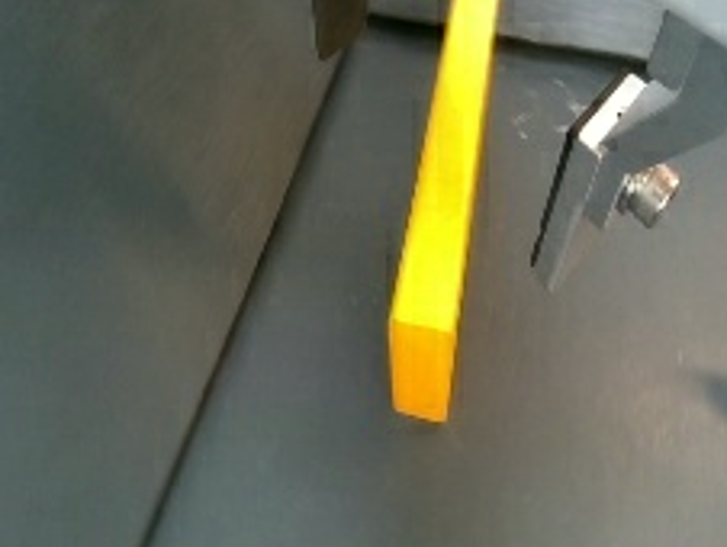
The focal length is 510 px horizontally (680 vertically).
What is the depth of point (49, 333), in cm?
15.9
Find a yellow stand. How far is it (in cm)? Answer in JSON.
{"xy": [426, 320], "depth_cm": 15.4}
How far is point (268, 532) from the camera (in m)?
0.176
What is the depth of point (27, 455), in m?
0.149
